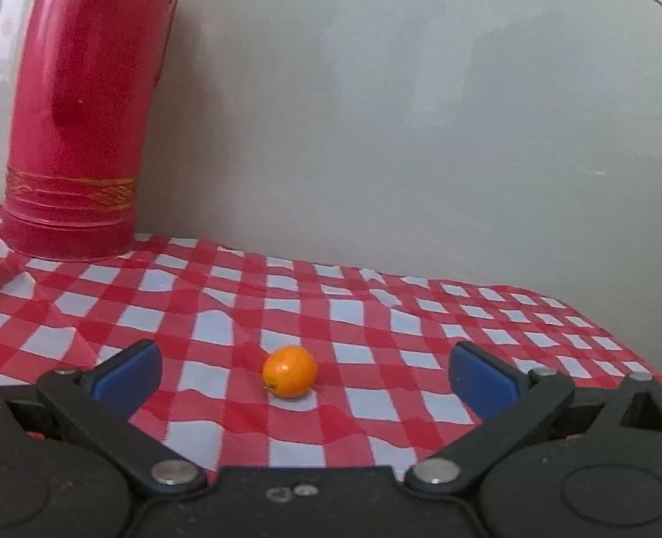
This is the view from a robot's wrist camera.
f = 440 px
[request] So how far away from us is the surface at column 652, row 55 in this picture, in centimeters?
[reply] 51.7 centimeters
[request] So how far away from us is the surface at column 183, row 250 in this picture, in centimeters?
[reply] 45.2 centimeters
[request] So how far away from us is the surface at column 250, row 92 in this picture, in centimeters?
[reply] 47.4 centimeters
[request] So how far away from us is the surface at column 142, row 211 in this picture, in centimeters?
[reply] 49.6 centimeters
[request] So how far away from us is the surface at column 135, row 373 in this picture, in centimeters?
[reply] 10.9 centimeters
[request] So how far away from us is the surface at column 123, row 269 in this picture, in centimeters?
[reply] 37.3 centimeters
